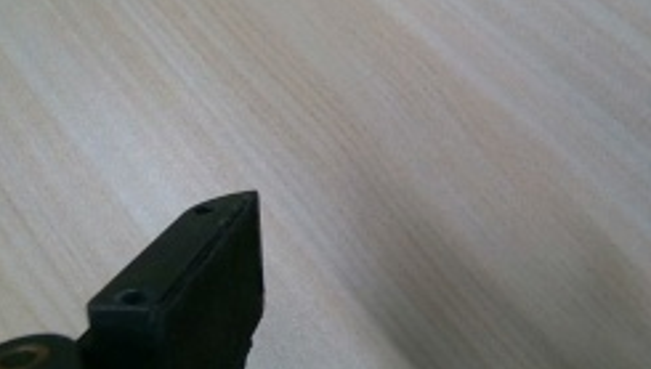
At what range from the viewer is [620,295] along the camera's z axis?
116mm

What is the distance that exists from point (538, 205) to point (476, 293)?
2.4 cm

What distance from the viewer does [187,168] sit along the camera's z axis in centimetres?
14.9

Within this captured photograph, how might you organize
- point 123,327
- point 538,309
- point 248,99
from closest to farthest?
1. point 123,327
2. point 538,309
3. point 248,99

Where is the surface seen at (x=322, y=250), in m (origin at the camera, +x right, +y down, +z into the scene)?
(0.000, 0.015, 0.136)

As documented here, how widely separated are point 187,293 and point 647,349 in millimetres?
95

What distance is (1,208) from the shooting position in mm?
163

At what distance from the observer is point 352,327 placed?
5.18 inches

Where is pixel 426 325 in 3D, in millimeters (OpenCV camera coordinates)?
(23, 31, 127)

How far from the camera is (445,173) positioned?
0.428 ft

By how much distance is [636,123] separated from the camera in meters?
0.119

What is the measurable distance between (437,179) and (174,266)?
7.2 cm

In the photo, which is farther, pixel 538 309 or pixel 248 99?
pixel 248 99

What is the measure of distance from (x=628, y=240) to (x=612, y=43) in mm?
45

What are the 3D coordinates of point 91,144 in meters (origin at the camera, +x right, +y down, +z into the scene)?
(-0.059, -0.010, 0.158)

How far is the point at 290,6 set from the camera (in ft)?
0.485

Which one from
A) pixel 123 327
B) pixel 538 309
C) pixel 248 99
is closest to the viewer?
pixel 123 327

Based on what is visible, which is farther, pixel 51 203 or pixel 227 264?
pixel 51 203

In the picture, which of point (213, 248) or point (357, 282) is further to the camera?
point (357, 282)

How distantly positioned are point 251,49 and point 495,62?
61 millimetres

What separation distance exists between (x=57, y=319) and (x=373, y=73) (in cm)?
9.9

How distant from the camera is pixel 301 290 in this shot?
13.6 cm

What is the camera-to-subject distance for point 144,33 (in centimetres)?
15.9
